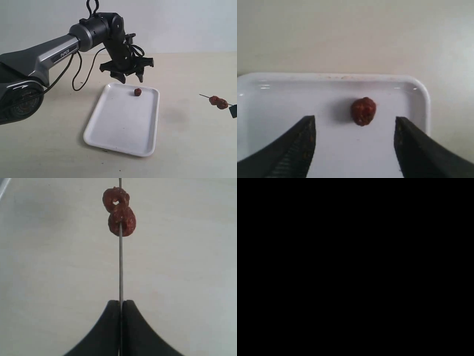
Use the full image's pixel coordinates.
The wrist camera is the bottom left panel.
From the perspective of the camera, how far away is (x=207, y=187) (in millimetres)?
265

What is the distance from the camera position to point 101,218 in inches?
10.05

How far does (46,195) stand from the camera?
0.26m

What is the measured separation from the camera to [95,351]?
0.07 meters

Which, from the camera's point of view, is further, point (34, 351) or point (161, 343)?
point (34, 351)

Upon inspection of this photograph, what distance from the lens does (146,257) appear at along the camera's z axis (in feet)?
0.83

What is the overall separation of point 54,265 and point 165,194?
173 mm

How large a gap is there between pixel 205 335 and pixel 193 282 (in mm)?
68

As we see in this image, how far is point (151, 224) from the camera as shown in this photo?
257 mm

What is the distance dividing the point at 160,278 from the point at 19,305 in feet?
0.58

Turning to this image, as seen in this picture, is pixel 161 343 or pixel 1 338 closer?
pixel 161 343

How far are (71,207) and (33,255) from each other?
3.08 inches

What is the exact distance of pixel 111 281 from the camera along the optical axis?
24.9 cm

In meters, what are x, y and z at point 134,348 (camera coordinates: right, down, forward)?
(0.006, 0.029, 0.070)

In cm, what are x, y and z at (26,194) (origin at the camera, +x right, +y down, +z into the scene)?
(-11.9, -9.4, 25.4)

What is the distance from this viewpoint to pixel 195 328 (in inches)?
9.80

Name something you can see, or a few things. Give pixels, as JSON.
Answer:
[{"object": "skewer", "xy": [120, 268]}]
